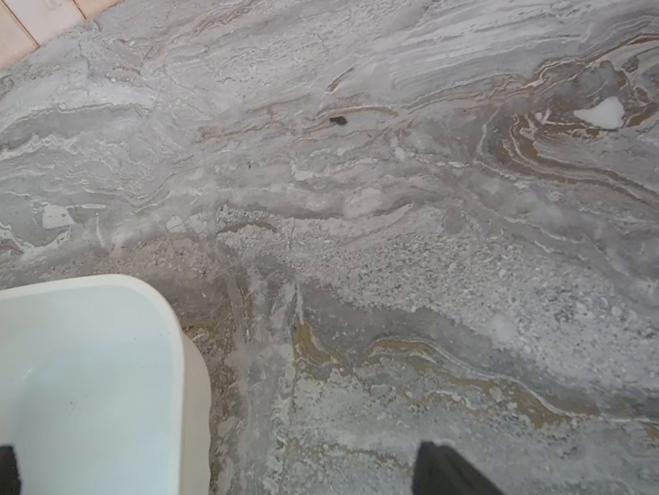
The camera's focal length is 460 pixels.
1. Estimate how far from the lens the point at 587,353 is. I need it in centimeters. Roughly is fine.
25 cm
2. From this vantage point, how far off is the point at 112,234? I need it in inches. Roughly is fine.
12 in
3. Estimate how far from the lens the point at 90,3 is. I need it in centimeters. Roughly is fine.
43 cm
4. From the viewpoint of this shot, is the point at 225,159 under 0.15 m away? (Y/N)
N
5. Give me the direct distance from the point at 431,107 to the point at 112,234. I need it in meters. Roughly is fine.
0.24 m
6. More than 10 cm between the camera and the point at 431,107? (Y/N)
Y
